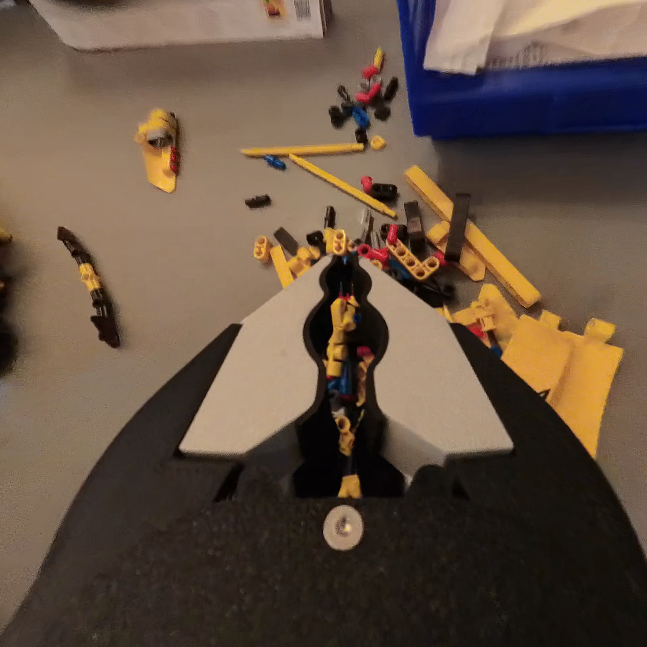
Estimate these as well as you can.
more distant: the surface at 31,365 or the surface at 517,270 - the surface at 31,365
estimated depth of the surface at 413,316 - 9.7 cm
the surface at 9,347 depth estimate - 25.9 cm
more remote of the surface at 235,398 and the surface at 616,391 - the surface at 616,391
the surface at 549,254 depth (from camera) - 16.4 cm
